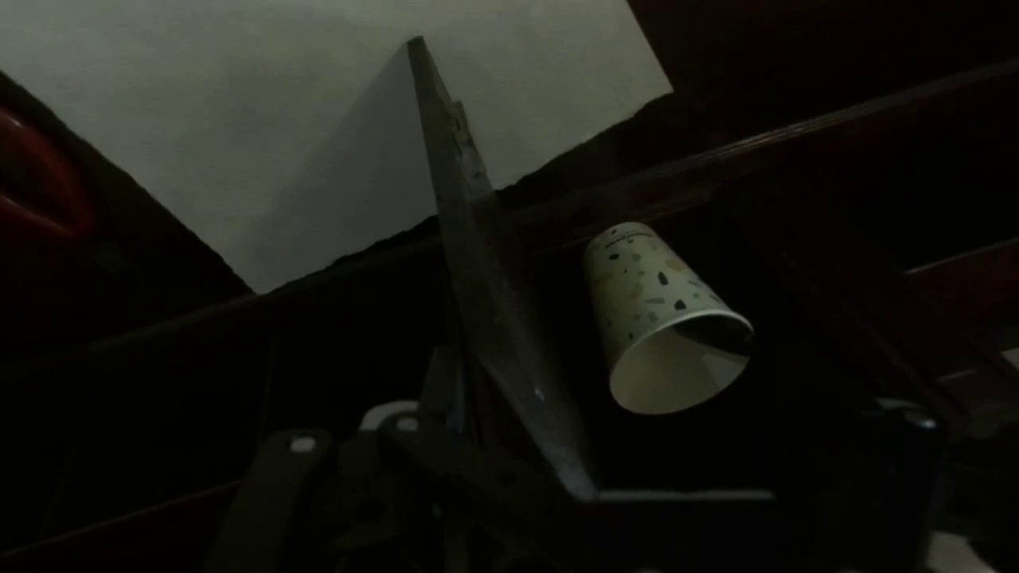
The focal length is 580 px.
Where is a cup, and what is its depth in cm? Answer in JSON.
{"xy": [653, 286], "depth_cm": 34.6}
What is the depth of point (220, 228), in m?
0.356
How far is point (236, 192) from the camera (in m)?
0.343
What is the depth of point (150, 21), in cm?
27.8
